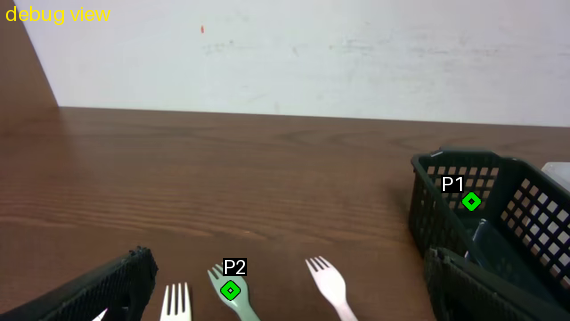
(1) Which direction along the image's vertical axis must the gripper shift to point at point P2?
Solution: Down.
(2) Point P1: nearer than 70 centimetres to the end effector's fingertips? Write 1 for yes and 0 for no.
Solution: 1
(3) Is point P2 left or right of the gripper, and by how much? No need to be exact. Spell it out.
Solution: Five centimetres left.
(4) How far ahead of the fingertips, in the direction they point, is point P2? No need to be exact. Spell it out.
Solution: Eleven centimetres.
